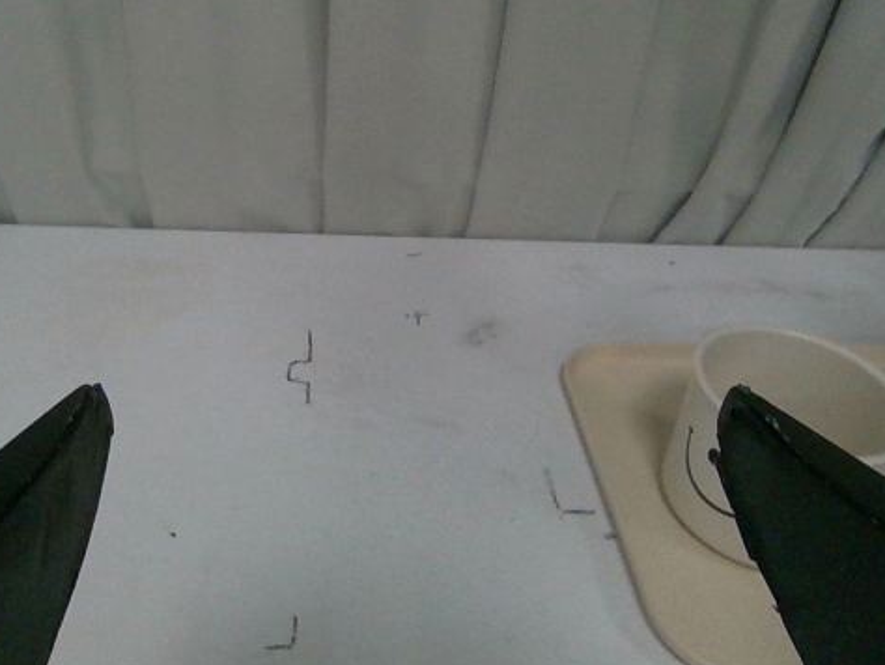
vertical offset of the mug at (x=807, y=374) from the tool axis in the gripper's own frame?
The gripper should go 17.9 cm down.

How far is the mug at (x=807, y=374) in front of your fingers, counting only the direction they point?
21.1 cm ahead.

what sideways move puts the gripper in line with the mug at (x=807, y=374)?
About 23.2 cm to the right, I think.

